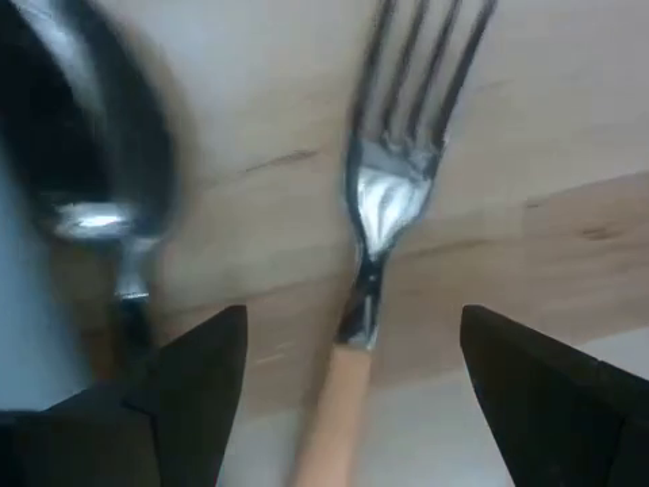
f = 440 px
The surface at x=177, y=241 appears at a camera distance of 4 inches.
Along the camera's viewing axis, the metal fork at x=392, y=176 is 4 inches out.
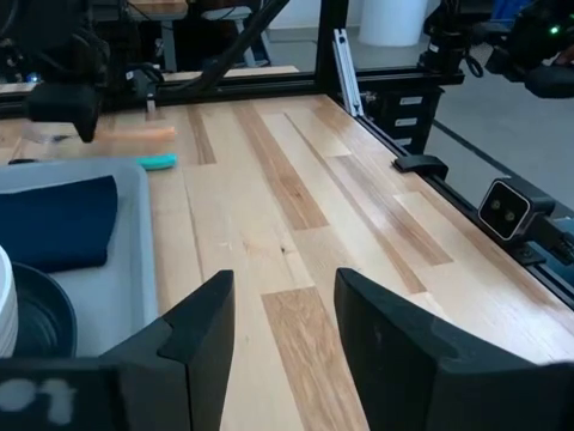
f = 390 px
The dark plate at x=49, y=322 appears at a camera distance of 10 inches.
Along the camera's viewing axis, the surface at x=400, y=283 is 13 inches out.
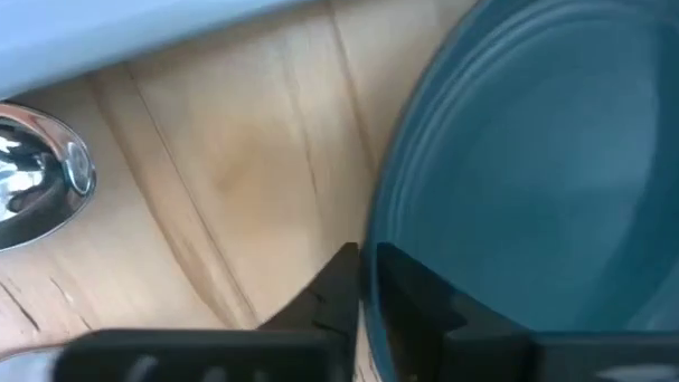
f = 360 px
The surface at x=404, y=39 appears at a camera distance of 5 inches.
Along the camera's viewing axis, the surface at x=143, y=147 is 4 inches out.
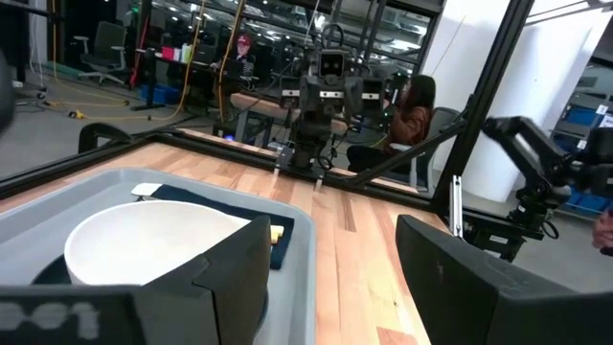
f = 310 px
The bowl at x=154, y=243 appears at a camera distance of 12 inches.
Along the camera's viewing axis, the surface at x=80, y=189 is 17 inches out.
